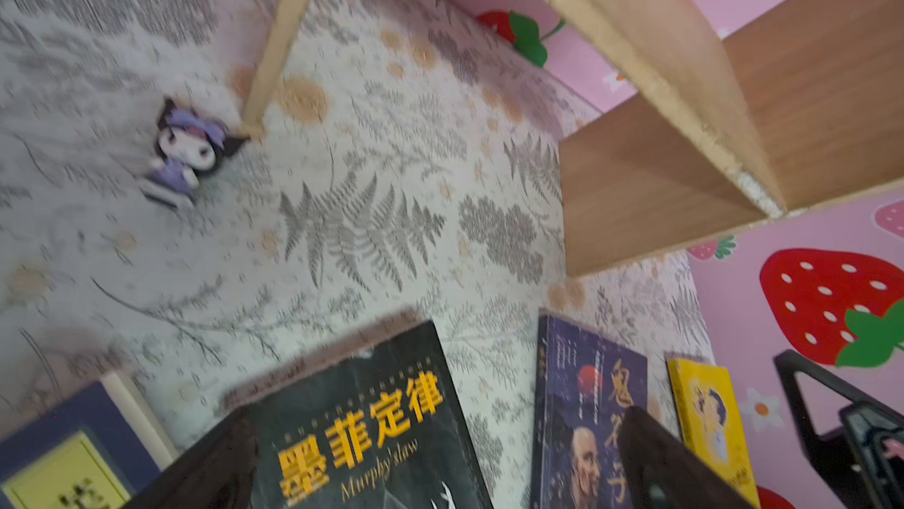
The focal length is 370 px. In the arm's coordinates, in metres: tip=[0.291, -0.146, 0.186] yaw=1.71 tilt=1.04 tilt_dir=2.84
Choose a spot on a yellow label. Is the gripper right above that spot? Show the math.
Yellow label: at (66, 492)
Going straight down, the gripper lands at: (261, 414)
Offset right in the image ≈ -0.079 m
Offset up in the image ≈ -0.024 m
Image right, in the arm's axes = (cos(yaw), sin(yaw)) = (cos(1.71), sin(1.71)) = (-0.139, 0.990)
Image up, in the arm's axes = (-sin(yaw), cos(yaw)) = (-0.990, -0.139)
Move = offset right × image right + offset up × image up = -0.079 × (-0.139, 0.990) + (-0.024) × (-0.990, -0.139) = (0.035, -0.075) m
Goal = tip + move = (0.291, -0.146) + (0.035, -0.075) = (0.326, -0.221) m
Distance to move = √(0.035² + (-0.075)²) = 0.083 m
Lined up (within 0.02 m)? 0.083 ≥ 0.02, so no
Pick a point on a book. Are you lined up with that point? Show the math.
Book: at (369, 458)
Going straight down, the gripper lands at: (261, 414)
Offset right in the image ≈ 0.068 m
Offset up in the image ≈ -0.026 m
Image right, in the arm's axes = (cos(yaw), sin(yaw)) = (cos(1.71), sin(1.71)) = (-0.139, 0.990)
Image up, in the arm's axes = (-sin(yaw), cos(yaw)) = (-0.990, -0.139)
Move = offset right × image right + offset up × image up = 0.068 × (-0.139, 0.990) + (-0.026) × (-0.990, -0.139) = (0.016, 0.071) m
Goal = tip + move = (0.291, -0.146) + (0.016, 0.071) = (0.307, -0.075) m
Distance to move = √(0.016² + 0.071²) = 0.073 m
Lined up (within 0.02 m)? 0.073 ≥ 0.02, so no
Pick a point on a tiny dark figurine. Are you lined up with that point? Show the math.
Tiny dark figurine: at (197, 142)
Going straight down, the gripper lands at: (261, 414)
Offset right in the image ≈ -0.069 m
Offset up in the image ≈ 0.141 m
Image right, in the arm's axes = (cos(yaw), sin(yaw)) = (cos(1.71), sin(1.71)) = (-0.139, 0.990)
Image up, in the arm's axes = (-sin(yaw), cos(yaw)) = (-0.990, -0.139)
Move = offset right × image right + offset up × image up = -0.069 × (-0.139, 0.990) + 0.141 × (-0.990, -0.139) = (-0.130, -0.088) m
Goal = tip + move = (0.291, -0.146) + (-0.130, -0.088) = (0.161, -0.234) m
Distance to move = √((-0.130)² + (-0.088)²) = 0.157 m
Lined up (within 0.02 m)? 0.157 ≥ 0.02, so no
